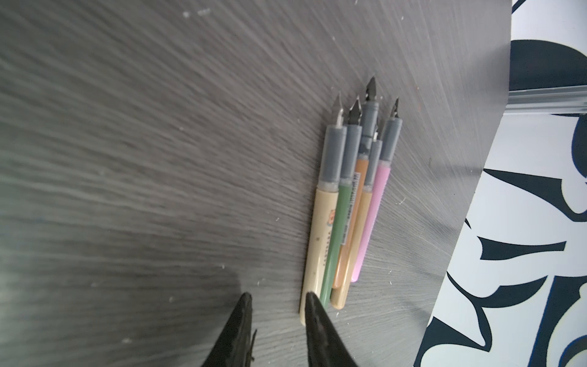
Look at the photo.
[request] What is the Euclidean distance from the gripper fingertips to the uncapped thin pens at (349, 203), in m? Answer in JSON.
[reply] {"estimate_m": 0.062}
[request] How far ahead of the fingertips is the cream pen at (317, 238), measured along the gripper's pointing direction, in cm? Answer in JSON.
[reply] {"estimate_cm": 2.7}
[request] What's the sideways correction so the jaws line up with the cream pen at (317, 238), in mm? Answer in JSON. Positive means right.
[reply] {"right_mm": 21}
